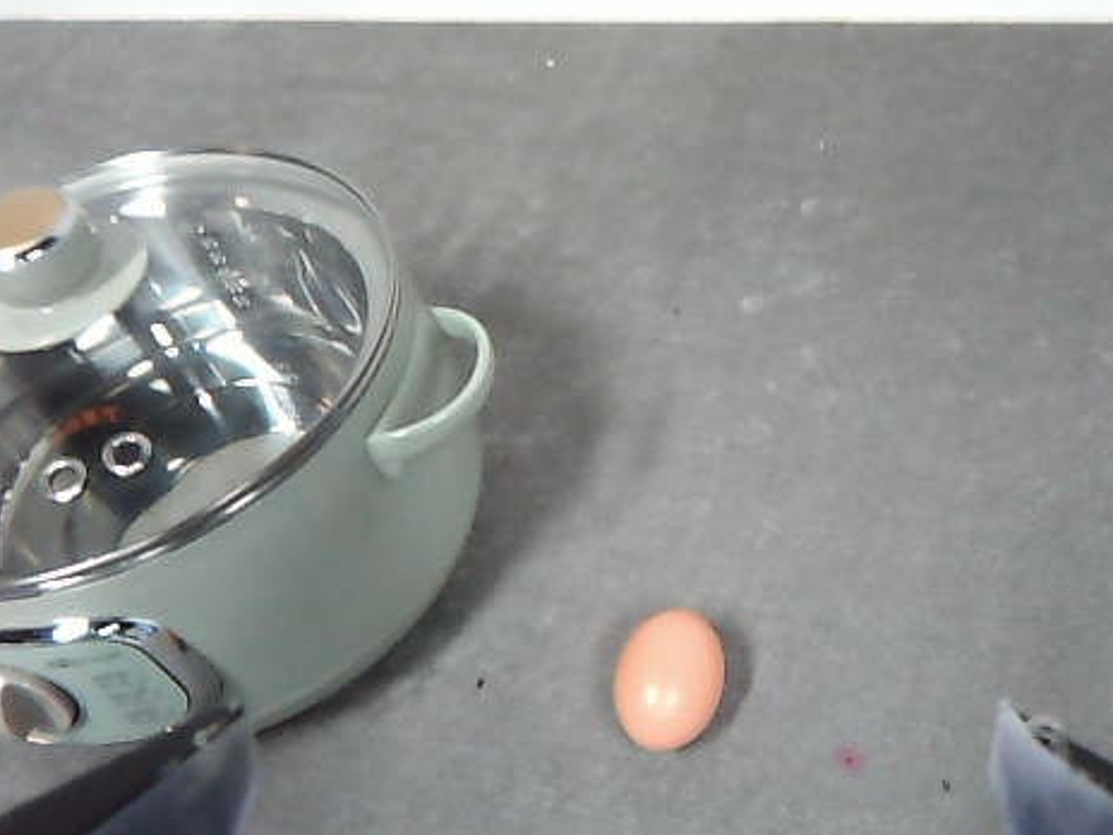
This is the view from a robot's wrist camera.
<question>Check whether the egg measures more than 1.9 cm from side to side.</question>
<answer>Yes.</answer>
